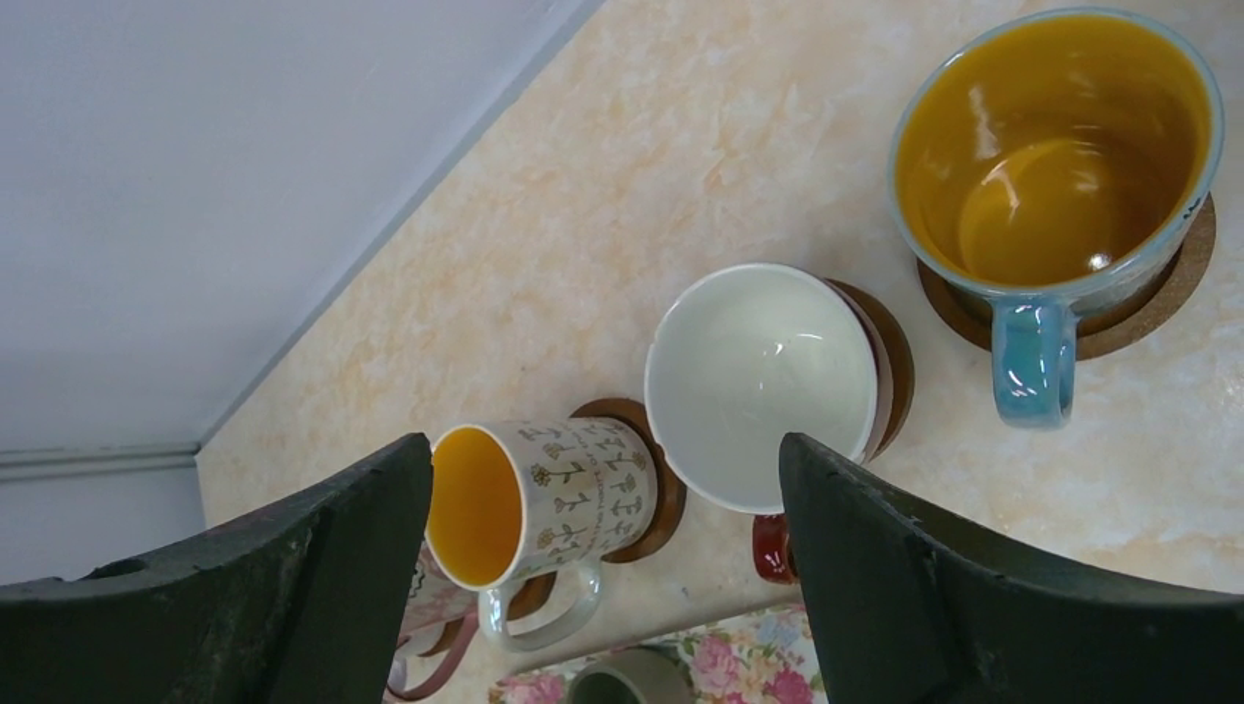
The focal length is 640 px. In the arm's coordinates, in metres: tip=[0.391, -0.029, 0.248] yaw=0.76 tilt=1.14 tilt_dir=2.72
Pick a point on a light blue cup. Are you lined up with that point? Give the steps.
Light blue cup: at (1121, 79)
Going straight down, the gripper lands at: (889, 440)
Error right in the picture ~ 0.104 m
Error up in the picture ~ 0.119 m
Picture right, in the arm's axes = (cos(yaw), sin(yaw)) = (cos(0.76), sin(0.76)) = (0.725, 0.689)
Picture up, in the arm's axes = (-sin(yaw), cos(yaw)) = (-0.689, 0.725)
Move = error right * picture right + error up * picture up = 0.104 * (0.725, 0.689) + 0.119 * (-0.689, 0.725) = (-0.007, 0.158) m
Goal = tip + move = (0.391, -0.029) + (-0.007, 0.158) = (0.384, 0.129) m
Distance to move = sqrt((-0.007)**2 + 0.158**2) = 0.158 m
Lined up (within 0.02 m)? 0.158 >= 0.02, so no
